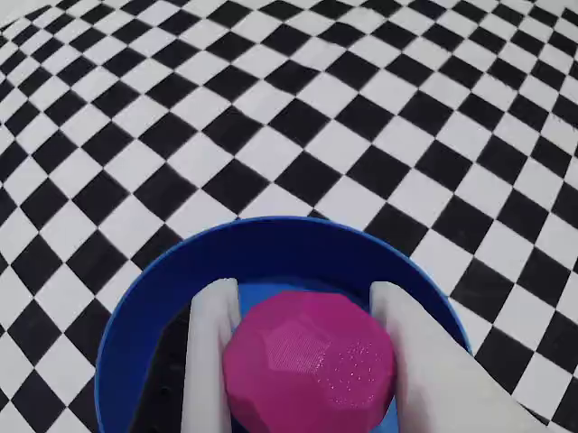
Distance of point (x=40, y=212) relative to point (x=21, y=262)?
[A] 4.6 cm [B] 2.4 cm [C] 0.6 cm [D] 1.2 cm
B
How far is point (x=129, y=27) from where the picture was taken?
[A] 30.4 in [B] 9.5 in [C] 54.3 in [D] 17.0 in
B
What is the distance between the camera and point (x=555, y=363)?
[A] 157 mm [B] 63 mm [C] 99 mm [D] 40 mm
A
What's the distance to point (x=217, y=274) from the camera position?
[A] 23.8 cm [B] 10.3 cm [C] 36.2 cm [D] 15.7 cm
D
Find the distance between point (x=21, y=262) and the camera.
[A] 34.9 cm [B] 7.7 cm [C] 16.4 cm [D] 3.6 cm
C
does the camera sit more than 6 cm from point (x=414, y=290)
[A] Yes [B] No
A
